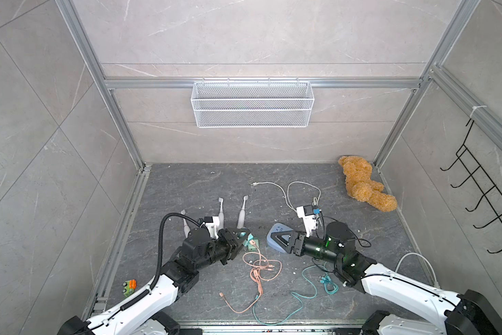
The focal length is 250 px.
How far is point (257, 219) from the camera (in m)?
1.032
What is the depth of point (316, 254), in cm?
68.6
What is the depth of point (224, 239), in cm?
70.1
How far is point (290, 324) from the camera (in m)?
0.797
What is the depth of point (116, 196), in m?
1.056
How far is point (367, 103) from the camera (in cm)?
102.3
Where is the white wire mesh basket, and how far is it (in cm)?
(211, 97), 93.9 cm
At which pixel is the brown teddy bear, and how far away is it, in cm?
(358, 171), 108.5 cm
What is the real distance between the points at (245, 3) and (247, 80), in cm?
22.8
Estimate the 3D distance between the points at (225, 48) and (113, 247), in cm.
87.1
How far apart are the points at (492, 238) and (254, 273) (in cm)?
70.7
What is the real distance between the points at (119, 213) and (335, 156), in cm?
104.3
